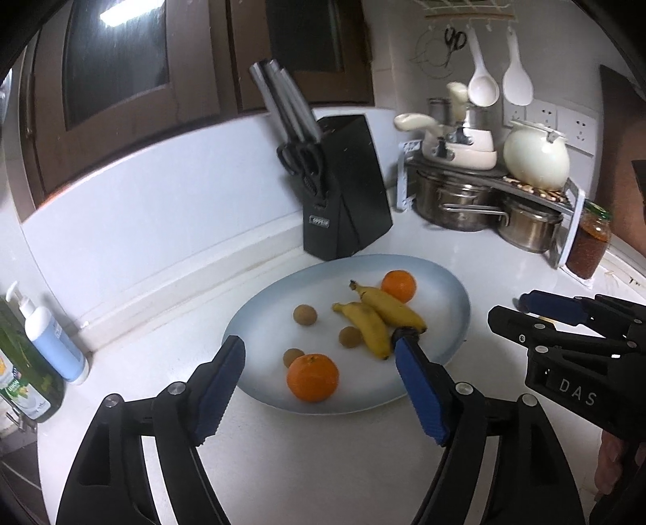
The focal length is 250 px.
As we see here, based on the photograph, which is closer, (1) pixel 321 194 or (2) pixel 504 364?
(2) pixel 504 364

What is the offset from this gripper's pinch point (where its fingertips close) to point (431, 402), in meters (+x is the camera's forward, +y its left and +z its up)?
(-0.059, -0.038, -0.009)

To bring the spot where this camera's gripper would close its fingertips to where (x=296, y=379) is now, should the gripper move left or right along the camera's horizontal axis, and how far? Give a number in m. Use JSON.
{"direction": "left", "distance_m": 0.020}

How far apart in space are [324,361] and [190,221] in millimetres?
285

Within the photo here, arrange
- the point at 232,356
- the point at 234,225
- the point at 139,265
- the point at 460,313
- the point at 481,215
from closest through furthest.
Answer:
the point at 232,356, the point at 460,313, the point at 139,265, the point at 234,225, the point at 481,215

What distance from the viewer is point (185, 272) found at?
0.35 m

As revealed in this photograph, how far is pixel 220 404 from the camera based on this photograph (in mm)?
79

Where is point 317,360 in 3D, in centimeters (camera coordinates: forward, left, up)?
(21.2, 0.2, -7.6)

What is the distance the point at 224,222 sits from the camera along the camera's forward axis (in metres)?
0.37

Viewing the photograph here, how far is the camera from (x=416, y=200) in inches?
21.21

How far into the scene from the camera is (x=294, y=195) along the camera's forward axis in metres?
0.43

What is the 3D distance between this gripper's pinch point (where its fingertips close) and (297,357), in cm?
12.5

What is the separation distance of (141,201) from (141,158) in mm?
62

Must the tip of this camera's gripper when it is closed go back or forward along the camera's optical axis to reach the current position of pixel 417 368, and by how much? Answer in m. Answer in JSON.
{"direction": "back", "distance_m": 0.042}

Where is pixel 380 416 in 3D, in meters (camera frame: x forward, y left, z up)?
(0.199, -0.055, -0.131)

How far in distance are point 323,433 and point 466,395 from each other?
0.17 metres

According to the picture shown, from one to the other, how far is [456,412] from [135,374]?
1.190 ft

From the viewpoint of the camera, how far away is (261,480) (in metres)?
0.15

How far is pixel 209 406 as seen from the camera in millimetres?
71

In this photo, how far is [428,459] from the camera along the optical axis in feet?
0.51

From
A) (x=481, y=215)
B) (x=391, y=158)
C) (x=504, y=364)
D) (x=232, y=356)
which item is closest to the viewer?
(x=232, y=356)

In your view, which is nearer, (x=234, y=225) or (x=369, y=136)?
(x=369, y=136)

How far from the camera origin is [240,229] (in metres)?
0.40

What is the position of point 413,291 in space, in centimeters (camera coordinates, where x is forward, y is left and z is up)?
(30.1, -11.8, -2.2)

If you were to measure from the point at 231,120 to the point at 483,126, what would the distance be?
1.571ft

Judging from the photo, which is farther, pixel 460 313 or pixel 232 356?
pixel 460 313

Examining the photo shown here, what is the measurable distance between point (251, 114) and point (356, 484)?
53.9 cm
